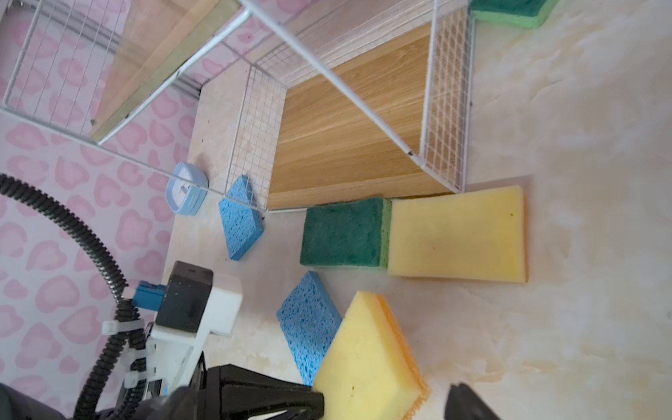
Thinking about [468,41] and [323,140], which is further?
[323,140]

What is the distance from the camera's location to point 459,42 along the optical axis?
13.91 inches

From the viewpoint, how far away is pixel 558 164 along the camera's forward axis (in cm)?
27.9

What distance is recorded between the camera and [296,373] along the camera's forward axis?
40.4 centimetres

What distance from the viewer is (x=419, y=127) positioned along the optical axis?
0.360 metres

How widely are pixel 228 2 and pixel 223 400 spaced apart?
0.215m

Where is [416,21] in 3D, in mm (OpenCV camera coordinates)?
(95, -209, 407)

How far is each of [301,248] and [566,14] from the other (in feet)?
1.165

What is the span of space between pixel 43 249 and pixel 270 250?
0.512 meters

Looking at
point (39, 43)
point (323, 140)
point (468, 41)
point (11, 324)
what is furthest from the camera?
point (39, 43)

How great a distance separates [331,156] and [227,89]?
41.8 cm

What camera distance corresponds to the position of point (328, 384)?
0.240 meters

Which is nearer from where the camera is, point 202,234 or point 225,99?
point 202,234

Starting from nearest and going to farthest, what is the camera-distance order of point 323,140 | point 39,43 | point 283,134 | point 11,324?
point 323,140
point 283,134
point 11,324
point 39,43

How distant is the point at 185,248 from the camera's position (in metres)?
0.681

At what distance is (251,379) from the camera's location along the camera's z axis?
9.42 inches

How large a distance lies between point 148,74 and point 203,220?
475 mm

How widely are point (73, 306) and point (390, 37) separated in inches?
30.24

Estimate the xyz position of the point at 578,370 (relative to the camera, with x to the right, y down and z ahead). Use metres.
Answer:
(0.166, 0.103, 0.239)

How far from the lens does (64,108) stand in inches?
26.82

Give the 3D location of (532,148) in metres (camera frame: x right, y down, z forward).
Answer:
(0.166, -0.049, 0.294)

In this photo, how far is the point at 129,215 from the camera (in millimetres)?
760

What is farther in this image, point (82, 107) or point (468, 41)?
point (82, 107)
